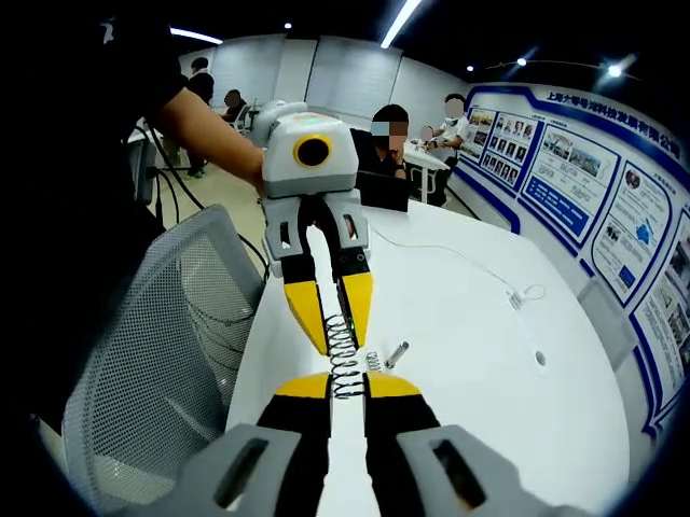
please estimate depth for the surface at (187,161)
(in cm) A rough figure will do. The surface at (187,161) sits about 247 cm away.
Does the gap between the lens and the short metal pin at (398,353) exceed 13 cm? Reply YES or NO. YES
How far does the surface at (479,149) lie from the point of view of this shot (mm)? The camera is 3031 mm from the surface at (479,149).
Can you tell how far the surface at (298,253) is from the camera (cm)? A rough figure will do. Its depth is about 16 cm.
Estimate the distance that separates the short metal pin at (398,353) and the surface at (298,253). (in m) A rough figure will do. 0.20 m or so.
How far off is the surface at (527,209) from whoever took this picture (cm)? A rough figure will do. Somewhere near 205 cm.
